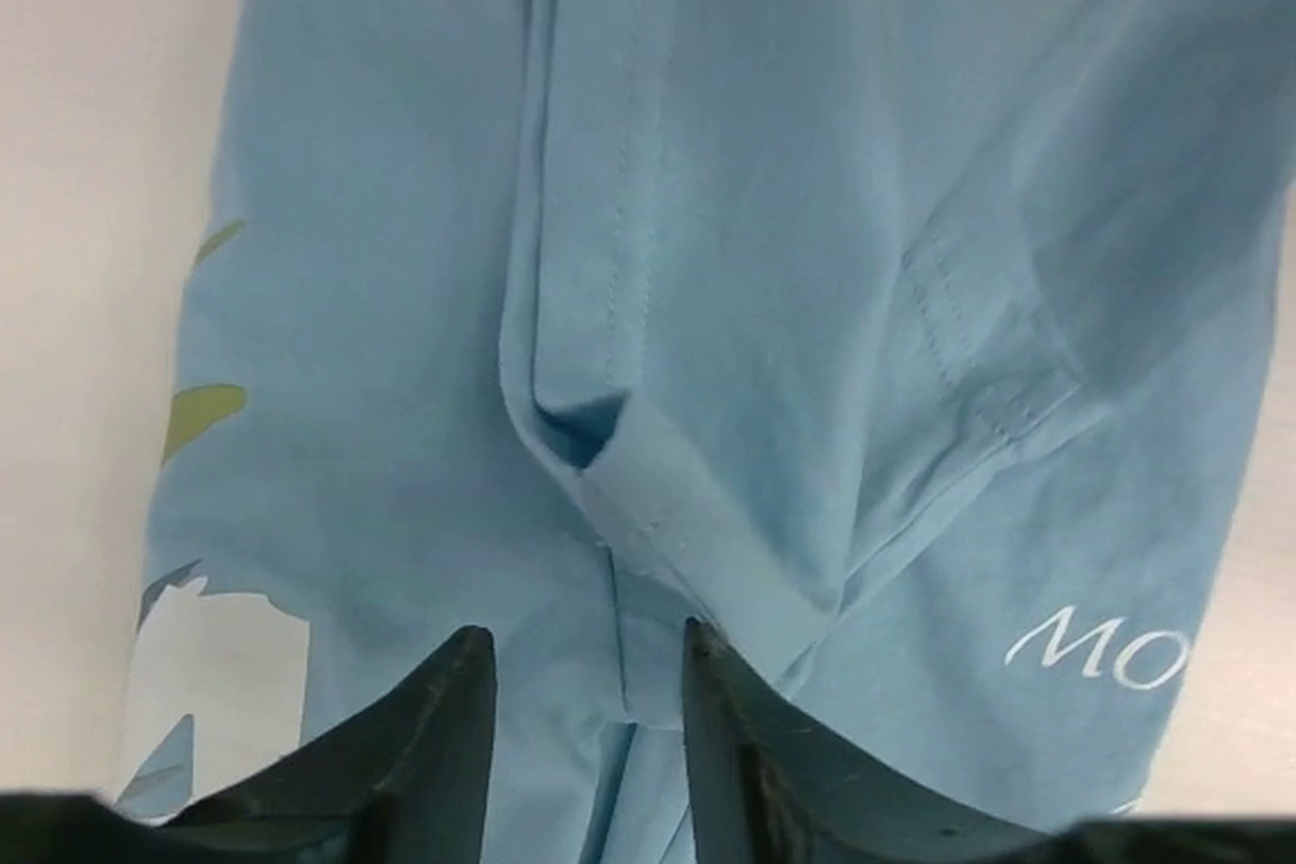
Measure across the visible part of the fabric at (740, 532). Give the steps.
Real size ≈ 23.0 cm
Opposite edges: (151, 532), (1224, 532)
Size in pixels = 1224 - 151 = 1073 px
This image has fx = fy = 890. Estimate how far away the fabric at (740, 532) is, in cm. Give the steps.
Depth = focal length · real size / size in pixels = 890 · 23.0 / 1073 = 19.1 cm
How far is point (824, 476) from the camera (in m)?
0.175
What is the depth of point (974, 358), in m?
0.184
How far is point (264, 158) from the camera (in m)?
0.176
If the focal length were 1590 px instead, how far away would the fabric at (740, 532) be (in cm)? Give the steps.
Depth = focal length · real size / size in pixels = 1590 · 23.0 / 1073 = 34.1 cm
